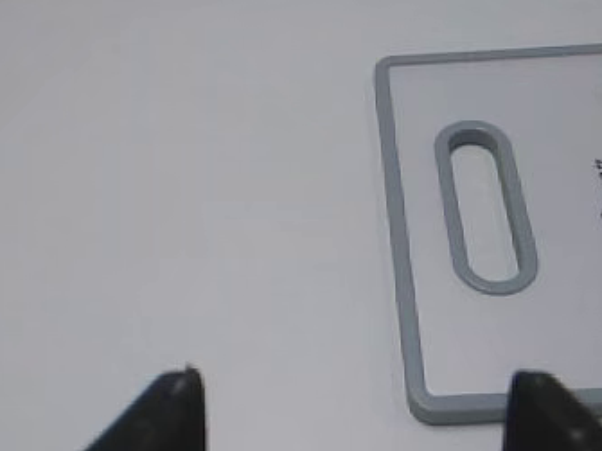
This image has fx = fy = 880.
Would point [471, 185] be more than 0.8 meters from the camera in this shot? No.
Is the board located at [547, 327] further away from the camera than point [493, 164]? No.
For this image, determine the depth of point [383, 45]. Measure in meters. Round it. 0.53 meters.
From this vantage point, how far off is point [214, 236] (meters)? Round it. 0.45 meters.
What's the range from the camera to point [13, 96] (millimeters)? 529 millimeters.
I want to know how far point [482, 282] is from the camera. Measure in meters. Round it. 0.41 meters.
